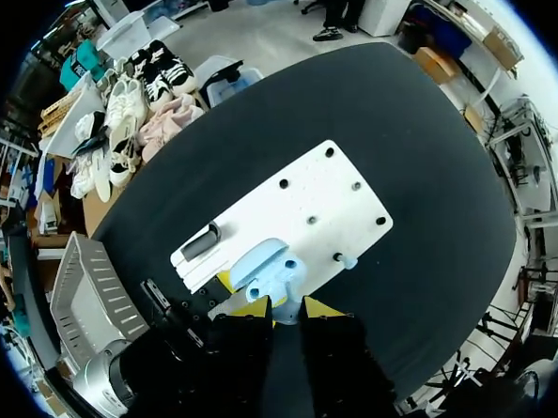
(1) How far do you reckon the spot at pixel (288, 215) is from the spot at pixel (232, 196) in m? Tell me briefly.
Solution: ~0.085 metres
(2) Camera-to-spot at pixel (363, 166) range in m? Tell me briefly.
Solution: Roughly 0.276 metres from the viewpoint.
(3) In this picture, how far from the camera is the spot at pixel (435, 299) in m? Tell me briefly.
Solution: 0.240 metres.
(4) At what distance from the camera does the spot at pixel (232, 196) appear in m? Tell me briefly.
Solution: It's about 0.276 metres away.
(5) Give an estimate of the distance between the spot at pixel (435, 299) and the spot at pixel (307, 137). Report lengths in m. Tell me briefly.
Solution: Best guess: 0.354 metres.
